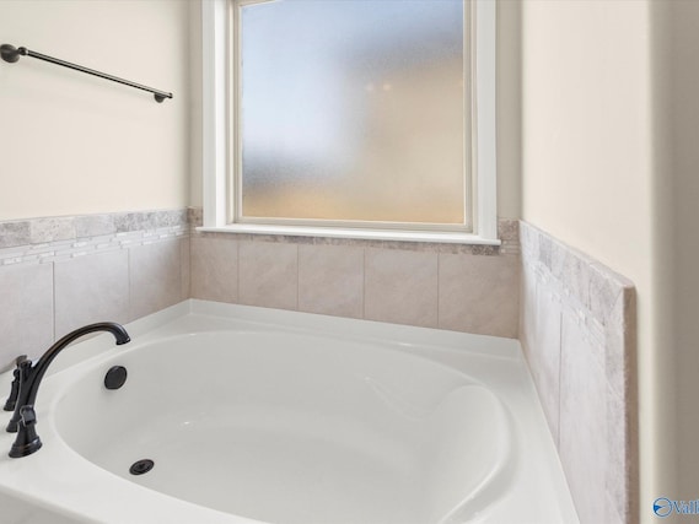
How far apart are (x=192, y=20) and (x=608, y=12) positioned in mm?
1994

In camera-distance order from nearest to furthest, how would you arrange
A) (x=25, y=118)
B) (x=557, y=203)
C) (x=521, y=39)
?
(x=557, y=203) < (x=25, y=118) < (x=521, y=39)

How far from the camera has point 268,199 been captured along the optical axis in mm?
2144

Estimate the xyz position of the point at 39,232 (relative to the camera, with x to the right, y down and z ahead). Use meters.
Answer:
(-1.01, -0.10, 1.32)

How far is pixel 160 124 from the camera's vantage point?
6.06 feet

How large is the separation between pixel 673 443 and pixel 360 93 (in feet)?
5.90

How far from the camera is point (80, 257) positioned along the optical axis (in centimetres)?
148

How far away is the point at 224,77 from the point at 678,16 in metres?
2.03

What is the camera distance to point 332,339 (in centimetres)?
174

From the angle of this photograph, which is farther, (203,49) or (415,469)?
(203,49)

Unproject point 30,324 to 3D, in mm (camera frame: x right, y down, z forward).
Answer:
(-1029, 202, 1305)

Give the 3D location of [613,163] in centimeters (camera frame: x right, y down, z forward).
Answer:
(35, -13, 57)

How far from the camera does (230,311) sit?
6.60 feet

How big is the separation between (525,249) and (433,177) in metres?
0.57

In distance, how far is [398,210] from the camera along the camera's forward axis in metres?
1.90

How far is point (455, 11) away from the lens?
1794mm

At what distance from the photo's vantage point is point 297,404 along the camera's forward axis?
5.72 feet

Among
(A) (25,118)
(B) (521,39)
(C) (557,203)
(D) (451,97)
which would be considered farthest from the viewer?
(D) (451,97)

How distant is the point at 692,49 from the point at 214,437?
5.89 feet

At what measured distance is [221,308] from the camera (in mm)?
2026

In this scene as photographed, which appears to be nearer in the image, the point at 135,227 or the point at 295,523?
the point at 295,523

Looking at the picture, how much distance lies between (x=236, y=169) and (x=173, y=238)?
1.61 feet

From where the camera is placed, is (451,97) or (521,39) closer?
(521,39)
